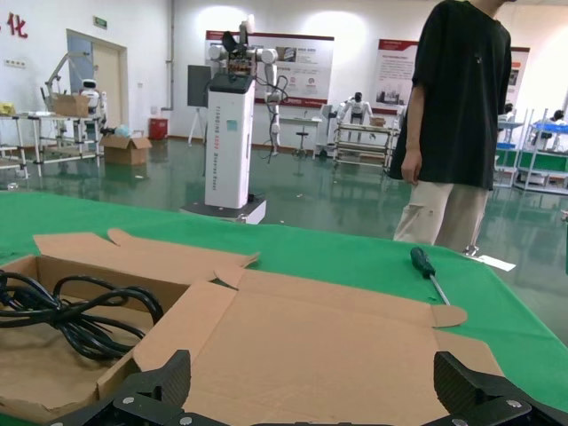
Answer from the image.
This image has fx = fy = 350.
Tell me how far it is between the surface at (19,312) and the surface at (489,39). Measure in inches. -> Around 61.3 in
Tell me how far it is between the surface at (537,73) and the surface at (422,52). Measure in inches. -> Around 240.4 in
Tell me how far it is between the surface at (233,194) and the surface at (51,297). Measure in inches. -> Around 88.6 in
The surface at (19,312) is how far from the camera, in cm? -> Around 36.0 cm
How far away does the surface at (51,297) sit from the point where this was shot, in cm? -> Around 38.2 cm
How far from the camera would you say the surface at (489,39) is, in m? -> Around 1.263 m
